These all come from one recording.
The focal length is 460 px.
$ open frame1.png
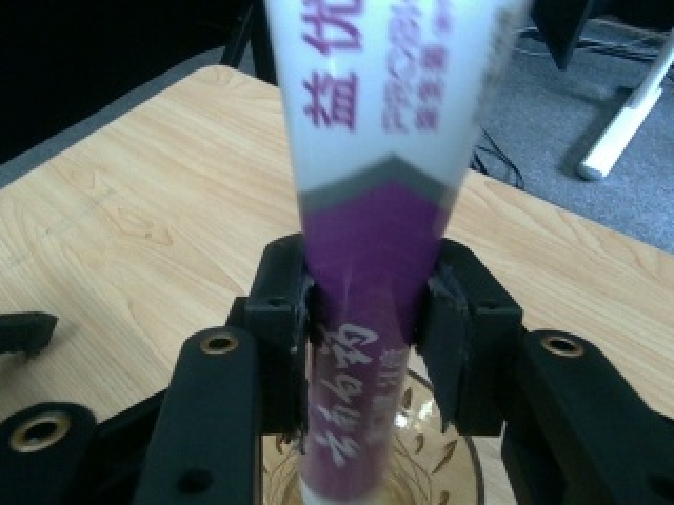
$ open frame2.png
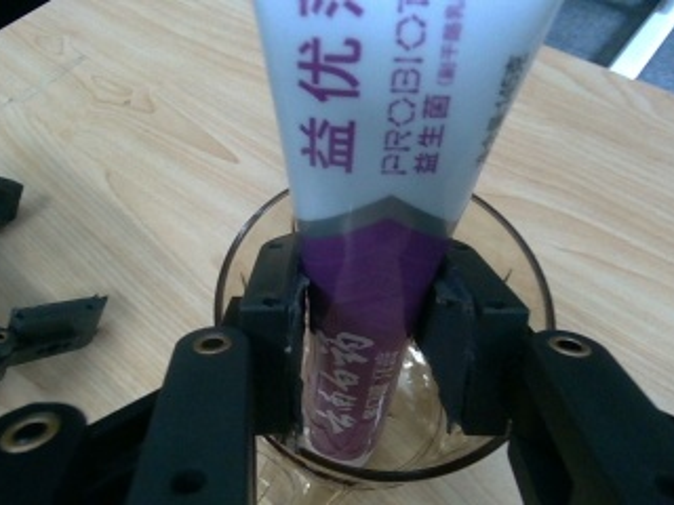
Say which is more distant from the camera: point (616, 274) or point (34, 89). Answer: Point (34, 89)
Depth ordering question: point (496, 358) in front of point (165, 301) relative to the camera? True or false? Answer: True
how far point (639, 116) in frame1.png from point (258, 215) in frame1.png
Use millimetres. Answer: 1376 millimetres
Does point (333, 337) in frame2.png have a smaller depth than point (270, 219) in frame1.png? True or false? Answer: True
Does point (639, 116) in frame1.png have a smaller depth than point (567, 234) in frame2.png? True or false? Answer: False
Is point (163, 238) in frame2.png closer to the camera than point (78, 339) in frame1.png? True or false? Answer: True
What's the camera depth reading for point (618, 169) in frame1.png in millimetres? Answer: 1239 millimetres
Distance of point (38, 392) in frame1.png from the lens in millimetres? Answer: 262 millimetres
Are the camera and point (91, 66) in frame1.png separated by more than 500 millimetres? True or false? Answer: True
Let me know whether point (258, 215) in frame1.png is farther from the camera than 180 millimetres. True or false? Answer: True
